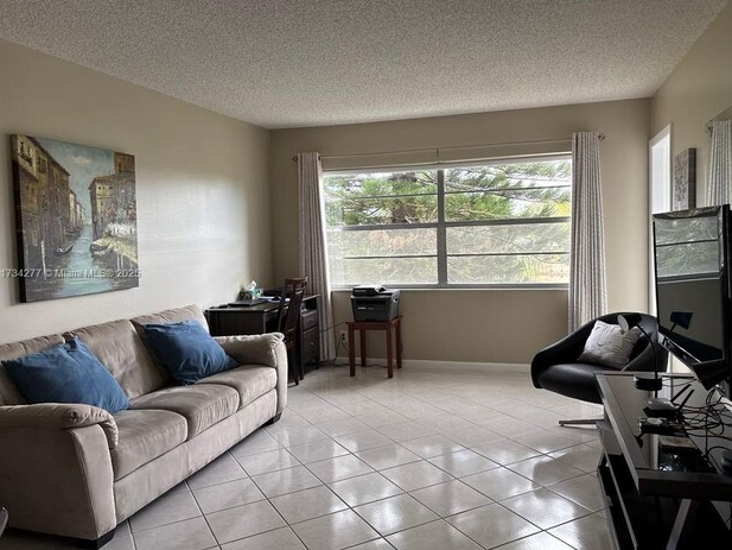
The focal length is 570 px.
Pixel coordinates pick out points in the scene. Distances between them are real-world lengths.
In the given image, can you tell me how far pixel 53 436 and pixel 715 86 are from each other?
3767 mm

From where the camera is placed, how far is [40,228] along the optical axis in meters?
3.31

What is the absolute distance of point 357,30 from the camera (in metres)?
3.15

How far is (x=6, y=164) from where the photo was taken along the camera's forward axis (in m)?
3.14

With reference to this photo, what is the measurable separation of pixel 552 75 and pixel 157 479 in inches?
146

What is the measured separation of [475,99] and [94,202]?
123 inches

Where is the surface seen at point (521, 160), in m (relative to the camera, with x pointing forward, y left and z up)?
(5.39, -1.48, 1.09)

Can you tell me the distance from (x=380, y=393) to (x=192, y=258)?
1969mm

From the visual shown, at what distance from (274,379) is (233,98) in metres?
2.30

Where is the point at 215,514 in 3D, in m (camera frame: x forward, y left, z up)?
(2.77, 0.74, -1.18)

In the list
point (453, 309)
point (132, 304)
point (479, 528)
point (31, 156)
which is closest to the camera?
point (479, 528)

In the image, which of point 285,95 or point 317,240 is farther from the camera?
point 317,240

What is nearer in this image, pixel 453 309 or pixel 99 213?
pixel 99 213

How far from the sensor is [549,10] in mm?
2953

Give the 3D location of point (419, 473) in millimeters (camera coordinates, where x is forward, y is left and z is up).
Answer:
(3199, -302, -1121)

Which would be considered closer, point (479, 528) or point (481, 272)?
point (479, 528)

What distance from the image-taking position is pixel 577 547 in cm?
239

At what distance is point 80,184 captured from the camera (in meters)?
3.60

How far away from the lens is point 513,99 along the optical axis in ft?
16.0

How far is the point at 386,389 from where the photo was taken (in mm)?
5005

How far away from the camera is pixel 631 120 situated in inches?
198

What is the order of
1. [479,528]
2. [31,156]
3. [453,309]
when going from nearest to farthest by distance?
[479,528] < [31,156] < [453,309]

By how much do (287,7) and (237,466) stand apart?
256cm
